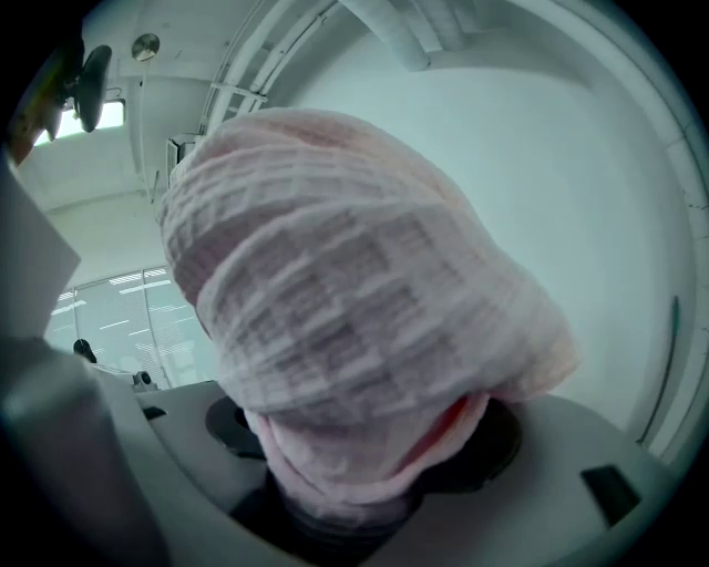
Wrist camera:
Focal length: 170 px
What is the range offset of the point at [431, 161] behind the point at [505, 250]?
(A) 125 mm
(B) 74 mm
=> B
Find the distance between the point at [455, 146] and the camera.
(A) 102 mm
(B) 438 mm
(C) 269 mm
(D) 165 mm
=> B
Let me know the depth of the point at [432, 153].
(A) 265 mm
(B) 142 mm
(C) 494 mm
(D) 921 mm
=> C
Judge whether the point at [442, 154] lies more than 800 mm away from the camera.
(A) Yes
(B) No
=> B
